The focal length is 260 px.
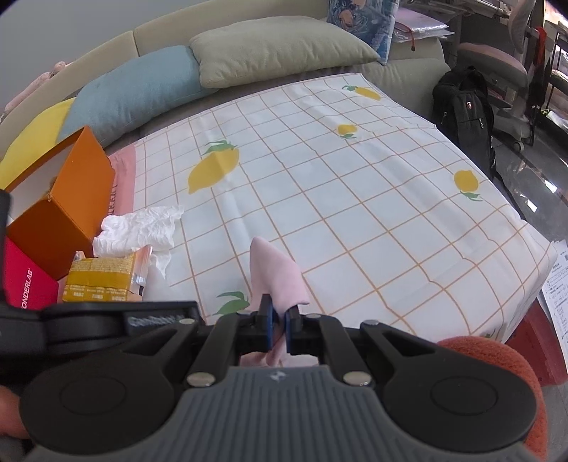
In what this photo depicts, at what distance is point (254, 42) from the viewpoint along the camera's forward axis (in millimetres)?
475

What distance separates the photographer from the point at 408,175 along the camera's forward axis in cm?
29.3

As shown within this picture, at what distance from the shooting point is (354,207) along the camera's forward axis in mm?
275

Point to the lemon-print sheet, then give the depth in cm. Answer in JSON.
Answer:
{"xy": [337, 185], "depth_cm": 29.9}

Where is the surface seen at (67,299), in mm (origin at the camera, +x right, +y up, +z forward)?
(-213, -59, 200)

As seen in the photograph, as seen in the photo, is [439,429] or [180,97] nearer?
[439,429]

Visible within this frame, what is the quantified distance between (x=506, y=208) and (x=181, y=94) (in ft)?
2.05

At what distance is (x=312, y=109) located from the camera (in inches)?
16.59

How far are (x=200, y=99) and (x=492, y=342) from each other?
2.123ft

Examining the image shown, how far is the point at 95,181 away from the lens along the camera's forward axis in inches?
12.78

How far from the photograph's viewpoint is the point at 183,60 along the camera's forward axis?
1.684 feet

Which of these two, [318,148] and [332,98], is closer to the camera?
[318,148]

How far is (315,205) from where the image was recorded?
0.934ft

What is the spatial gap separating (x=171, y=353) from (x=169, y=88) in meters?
0.59

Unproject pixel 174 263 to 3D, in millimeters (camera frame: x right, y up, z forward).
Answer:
(-112, -24, 268)

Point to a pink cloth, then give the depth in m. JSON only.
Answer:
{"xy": [275, 277], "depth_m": 0.137}

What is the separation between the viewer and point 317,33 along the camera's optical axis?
492mm

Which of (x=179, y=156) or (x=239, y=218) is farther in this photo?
(x=179, y=156)

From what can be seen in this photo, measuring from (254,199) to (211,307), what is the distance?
0.440 ft

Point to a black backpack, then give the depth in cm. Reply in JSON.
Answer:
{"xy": [465, 110], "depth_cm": 56.9}
